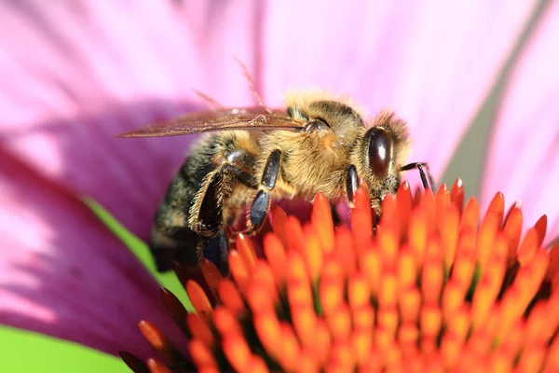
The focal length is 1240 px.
wondering how long the honey bee at (x=271, y=170) is
[m] Digits only.
Answer: 0.012
Before I do anything, I need to know how wide the honey bee at (x=271, y=170) is. [m] Digits only.
Answer: 0.004
Need depth of the honey bee at (x=271, y=170) from the camera. [m] Digits only.
Answer: 0.055
